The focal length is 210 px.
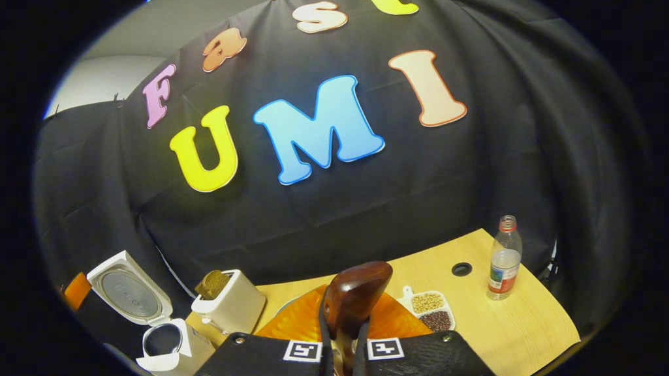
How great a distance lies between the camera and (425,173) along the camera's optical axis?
583 millimetres

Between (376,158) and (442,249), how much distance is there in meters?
0.369

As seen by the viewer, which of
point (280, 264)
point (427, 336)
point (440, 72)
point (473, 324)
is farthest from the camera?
point (280, 264)

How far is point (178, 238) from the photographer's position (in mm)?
691

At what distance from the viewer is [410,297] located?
40.6cm

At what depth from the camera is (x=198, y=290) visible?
40.5 cm

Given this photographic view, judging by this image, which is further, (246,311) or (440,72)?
(440,72)

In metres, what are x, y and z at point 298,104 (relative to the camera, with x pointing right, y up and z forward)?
(-0.112, 0.294, 0.593)

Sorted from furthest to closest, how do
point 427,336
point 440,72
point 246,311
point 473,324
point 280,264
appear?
point 280,264 → point 440,72 → point 246,311 → point 473,324 → point 427,336

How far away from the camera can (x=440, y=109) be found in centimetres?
54.2

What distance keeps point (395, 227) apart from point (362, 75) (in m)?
0.552

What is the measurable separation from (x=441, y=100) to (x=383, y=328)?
67.8 centimetres

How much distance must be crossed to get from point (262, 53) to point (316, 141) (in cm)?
46.1

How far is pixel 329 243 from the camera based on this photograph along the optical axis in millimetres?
662

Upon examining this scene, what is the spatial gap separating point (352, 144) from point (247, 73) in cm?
48.6

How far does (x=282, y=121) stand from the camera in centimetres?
60.3

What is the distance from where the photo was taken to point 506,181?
0.543 m

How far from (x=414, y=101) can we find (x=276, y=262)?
0.773 meters

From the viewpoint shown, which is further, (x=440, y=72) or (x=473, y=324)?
(x=440, y=72)

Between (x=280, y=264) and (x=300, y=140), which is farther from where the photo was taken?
(x=280, y=264)

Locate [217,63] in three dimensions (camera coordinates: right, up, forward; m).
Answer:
(-0.473, 0.574, 0.594)

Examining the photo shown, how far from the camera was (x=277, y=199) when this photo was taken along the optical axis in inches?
25.66

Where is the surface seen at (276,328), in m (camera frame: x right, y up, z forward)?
(-0.029, -0.078, 0.078)
